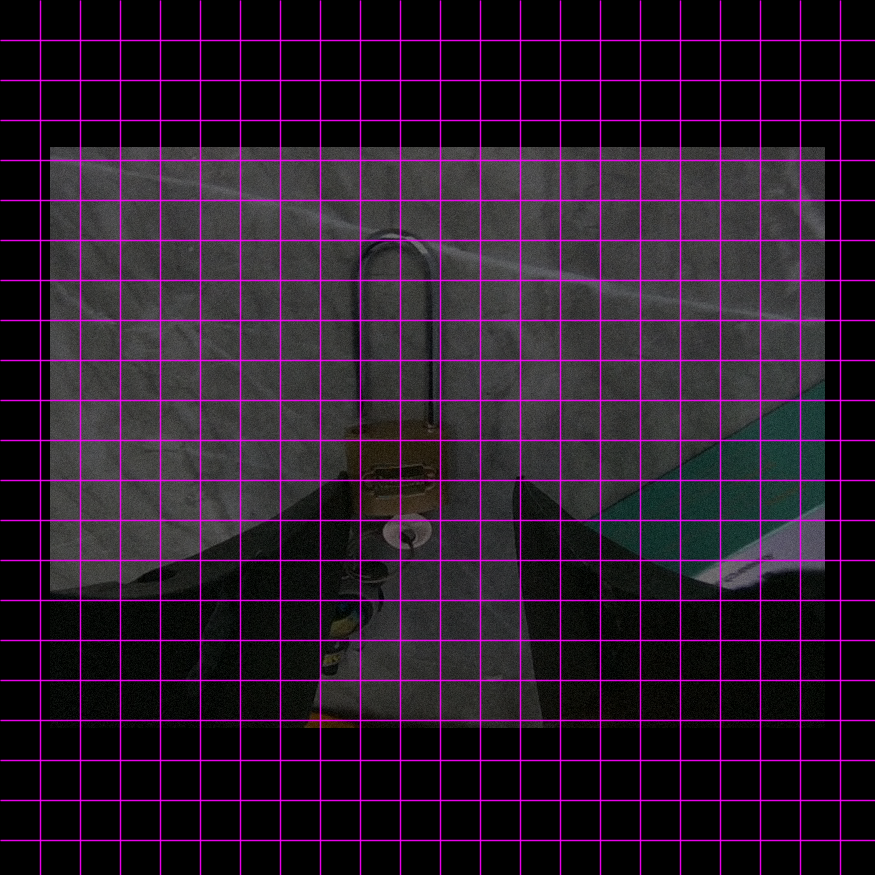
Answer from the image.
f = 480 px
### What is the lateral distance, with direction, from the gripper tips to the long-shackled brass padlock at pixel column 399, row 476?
Left 0.9 cm

